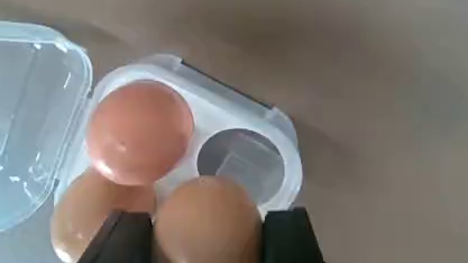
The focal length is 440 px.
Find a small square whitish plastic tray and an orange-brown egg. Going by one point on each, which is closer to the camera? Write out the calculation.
Small square whitish plastic tray: pixel (245, 142), depth ≈ 22.7 cm
Orange-brown egg: pixel (139, 130), depth ≈ 17.5 cm
Compare the depths: 17.5 < 22.7
Closer to the camera: orange-brown egg
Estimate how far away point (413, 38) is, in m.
0.20
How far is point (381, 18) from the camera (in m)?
0.20
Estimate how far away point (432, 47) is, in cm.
20.3
